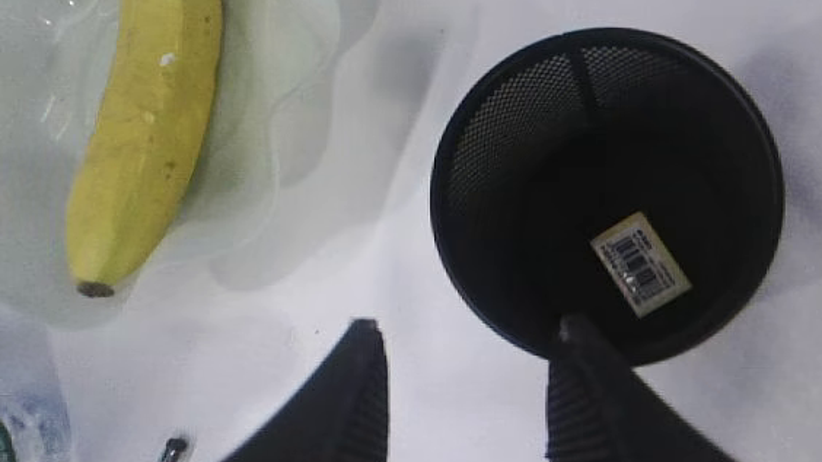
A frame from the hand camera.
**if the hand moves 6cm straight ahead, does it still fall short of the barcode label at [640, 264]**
yes

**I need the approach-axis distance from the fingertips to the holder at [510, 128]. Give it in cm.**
10.1cm

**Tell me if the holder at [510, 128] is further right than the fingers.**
yes

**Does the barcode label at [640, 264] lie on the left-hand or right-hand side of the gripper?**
right

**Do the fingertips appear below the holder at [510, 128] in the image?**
yes

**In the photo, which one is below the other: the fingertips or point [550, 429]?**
point [550, 429]

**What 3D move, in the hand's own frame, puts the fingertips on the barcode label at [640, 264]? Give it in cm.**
right by 6.5cm, then down by 5.7cm, then forward by 12.0cm

